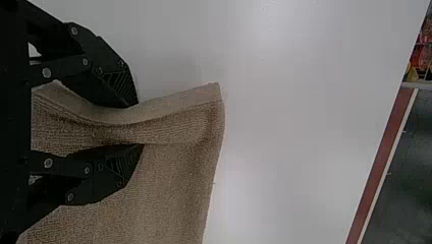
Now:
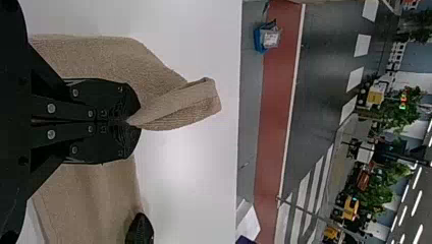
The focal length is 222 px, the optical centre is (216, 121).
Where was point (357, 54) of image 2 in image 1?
out of view
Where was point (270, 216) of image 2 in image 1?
out of view
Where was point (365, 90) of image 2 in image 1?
out of view
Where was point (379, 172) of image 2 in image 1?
out of view
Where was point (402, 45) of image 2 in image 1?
out of view
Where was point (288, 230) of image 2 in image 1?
out of view
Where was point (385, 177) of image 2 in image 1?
out of view
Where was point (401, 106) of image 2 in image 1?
out of view
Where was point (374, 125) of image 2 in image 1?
out of view
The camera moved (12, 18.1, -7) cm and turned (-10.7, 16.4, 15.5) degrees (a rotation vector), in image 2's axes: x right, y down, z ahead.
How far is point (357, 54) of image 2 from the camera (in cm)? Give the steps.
Match in image 1: out of view, so can't triangulate
Depth ≈ 586.5 cm
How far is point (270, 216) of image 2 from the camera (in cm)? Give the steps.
Match in image 1: out of view, so can't triangulate
Depth ≈ 364.0 cm
